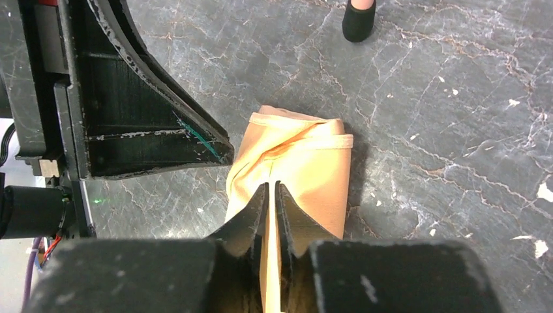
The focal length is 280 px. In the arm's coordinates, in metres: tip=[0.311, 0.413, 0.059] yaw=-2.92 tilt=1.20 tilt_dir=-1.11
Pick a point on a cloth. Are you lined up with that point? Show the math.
Cloth: pixel (294, 151)
Where the gripper would land if it went straight down: (311, 197)
Offset right in the picture ≈ 0.000 m
Offset up in the picture ≈ 0.027 m
Picture right, in the arm's axes = (cos(yaw), sin(yaw)) = (cos(-2.92), sin(-2.92)) = (-0.976, -0.220)
Picture up, in the arm's axes = (-sin(yaw), cos(yaw)) = (0.220, -0.976)
Move = offset right × picture right + offset up × picture up = 0.000 × (-0.976, -0.220) + 0.027 × (0.220, -0.976) = (0.006, -0.026) m
Target = tip + move = (0.311, 0.413) + (0.006, -0.026) = (0.317, 0.387) m
Length of the move = √(0.006² + (-0.026)²) = 0.027 m
Lined up (within 0.02 m)? 0.027 ≥ 0.02, so no
